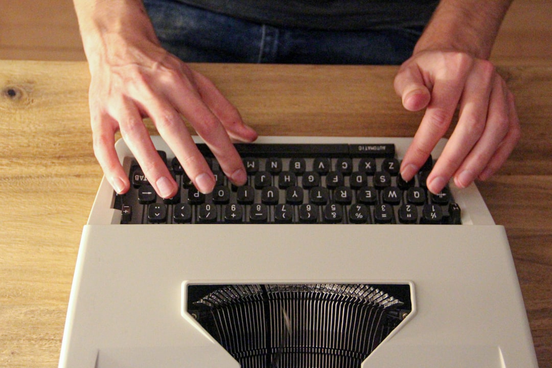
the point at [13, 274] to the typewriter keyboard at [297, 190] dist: 0.219 m
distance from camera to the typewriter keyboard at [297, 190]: 0.574 m
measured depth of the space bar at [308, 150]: 0.606 m
